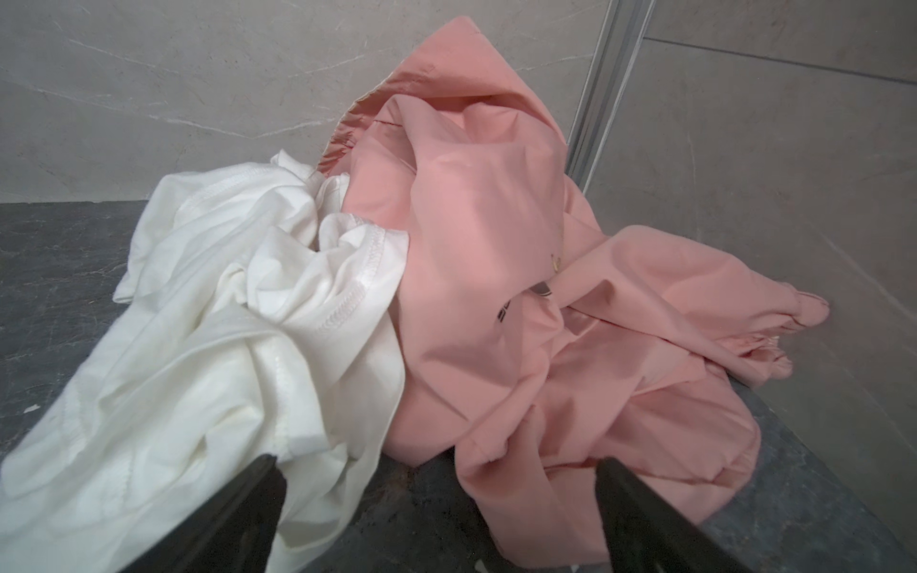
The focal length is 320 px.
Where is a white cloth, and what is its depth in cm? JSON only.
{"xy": [223, 323], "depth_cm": 12.4}
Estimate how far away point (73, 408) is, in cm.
12.9
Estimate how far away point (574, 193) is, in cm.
33.2
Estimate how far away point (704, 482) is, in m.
0.153
